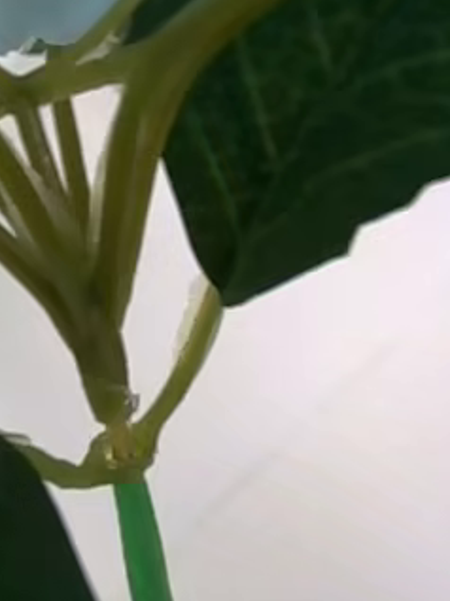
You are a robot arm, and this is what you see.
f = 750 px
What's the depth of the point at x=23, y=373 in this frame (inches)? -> About 17.6 inches.
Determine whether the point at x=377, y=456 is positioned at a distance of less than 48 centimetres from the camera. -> Yes
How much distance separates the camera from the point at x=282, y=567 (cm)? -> The camera is 37.6 centimetres from the point at x=282, y=567.
